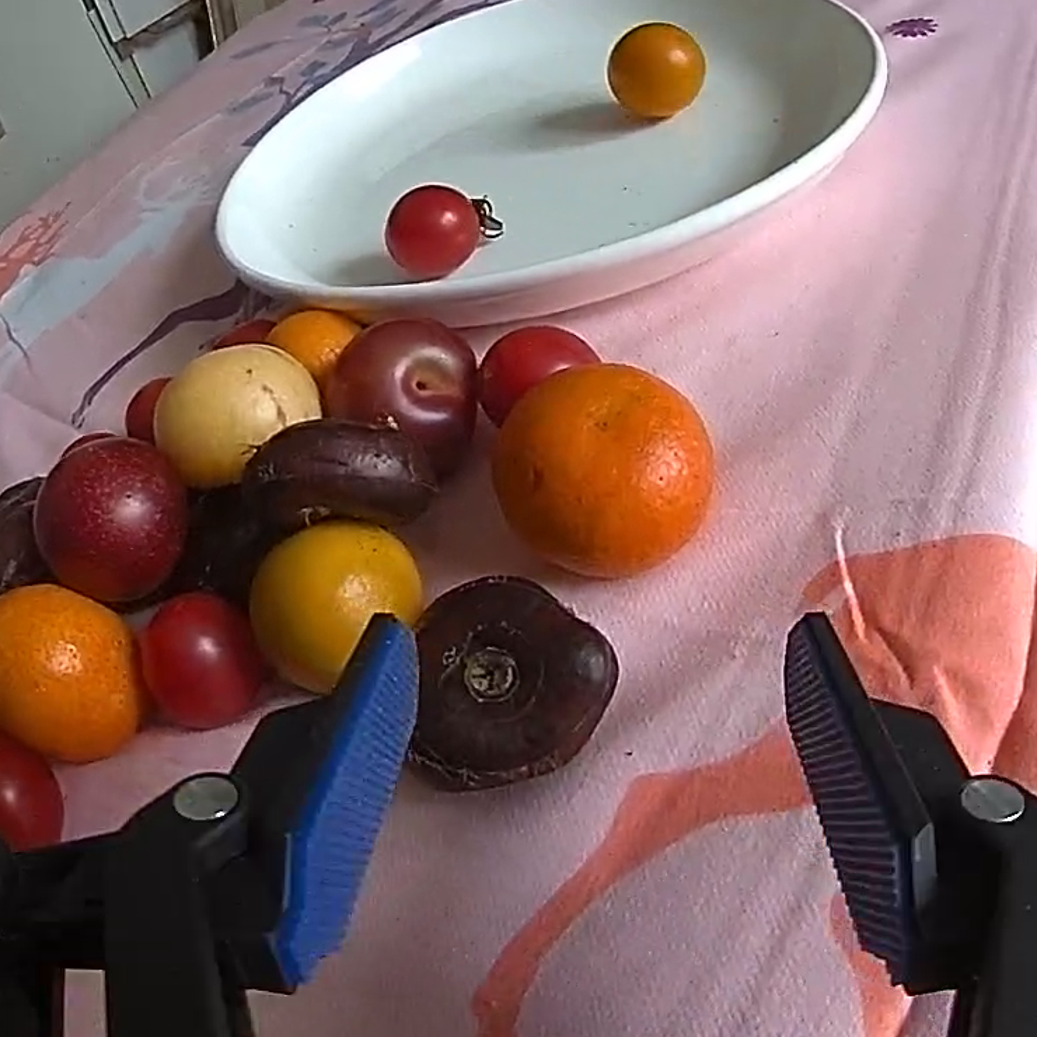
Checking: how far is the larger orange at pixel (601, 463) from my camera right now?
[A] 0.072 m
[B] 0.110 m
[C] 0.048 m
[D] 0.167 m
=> D
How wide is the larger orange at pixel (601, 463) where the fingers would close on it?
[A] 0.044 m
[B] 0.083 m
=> A
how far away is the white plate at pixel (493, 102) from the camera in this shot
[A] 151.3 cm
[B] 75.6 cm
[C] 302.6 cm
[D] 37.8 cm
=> D
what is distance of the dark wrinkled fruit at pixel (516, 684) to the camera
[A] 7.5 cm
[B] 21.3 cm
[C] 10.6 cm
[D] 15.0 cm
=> D
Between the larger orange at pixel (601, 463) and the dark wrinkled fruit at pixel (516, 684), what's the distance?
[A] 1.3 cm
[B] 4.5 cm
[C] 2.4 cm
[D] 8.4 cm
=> B
